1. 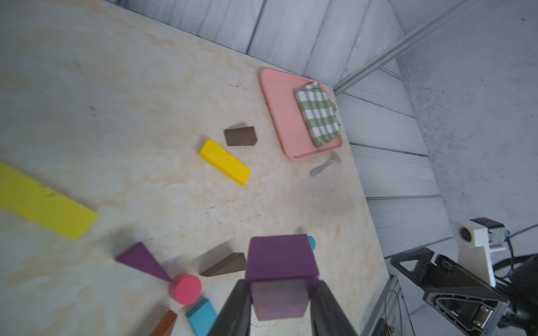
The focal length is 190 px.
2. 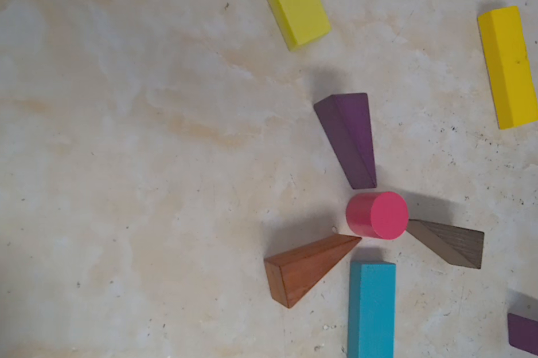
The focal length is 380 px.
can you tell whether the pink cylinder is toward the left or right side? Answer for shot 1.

left

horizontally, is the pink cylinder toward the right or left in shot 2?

right

